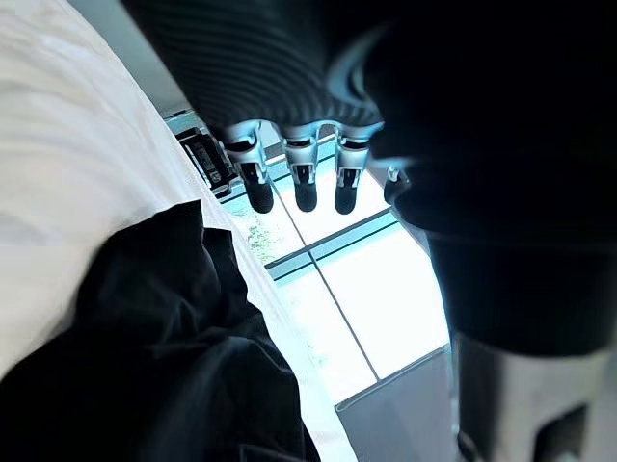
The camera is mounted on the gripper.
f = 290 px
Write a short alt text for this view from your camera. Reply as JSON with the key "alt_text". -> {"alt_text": "Tilted view of a robotic hand beside black fabric on a white surface, with bright windows behind"}
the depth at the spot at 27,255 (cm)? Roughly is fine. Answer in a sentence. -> It's 15 cm away.
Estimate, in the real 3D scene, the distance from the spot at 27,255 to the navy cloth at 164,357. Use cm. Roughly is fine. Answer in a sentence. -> It's about 9 cm.
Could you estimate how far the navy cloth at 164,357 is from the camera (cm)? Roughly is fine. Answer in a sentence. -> I'd say 14 cm.
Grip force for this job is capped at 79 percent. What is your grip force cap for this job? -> 79 percent
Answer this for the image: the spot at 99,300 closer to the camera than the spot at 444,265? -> No
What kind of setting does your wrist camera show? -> Indoors, near large bright windows
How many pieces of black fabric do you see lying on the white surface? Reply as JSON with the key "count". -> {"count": 1}
